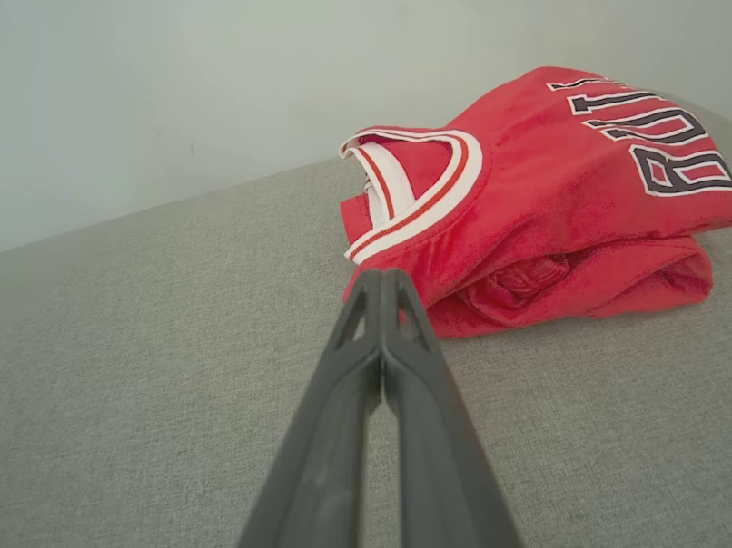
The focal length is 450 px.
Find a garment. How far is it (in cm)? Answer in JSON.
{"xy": [537, 206], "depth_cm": 19.8}
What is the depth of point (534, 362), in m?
0.215
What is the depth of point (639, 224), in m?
0.216
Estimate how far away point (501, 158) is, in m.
0.232
